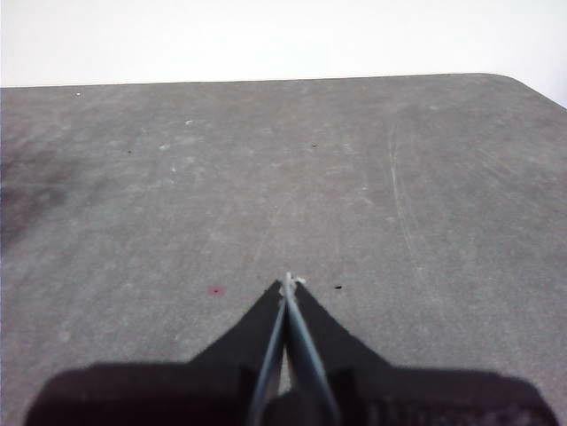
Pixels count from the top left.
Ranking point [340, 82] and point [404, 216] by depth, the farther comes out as point [340, 82].
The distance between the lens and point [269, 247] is 13.2 inches.
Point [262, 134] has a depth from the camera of 20.9 inches.
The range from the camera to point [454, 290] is 11.5 inches.
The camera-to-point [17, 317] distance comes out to 10.9 inches.
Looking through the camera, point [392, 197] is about 15.7 inches away.
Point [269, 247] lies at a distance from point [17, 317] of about 7.3 inches.
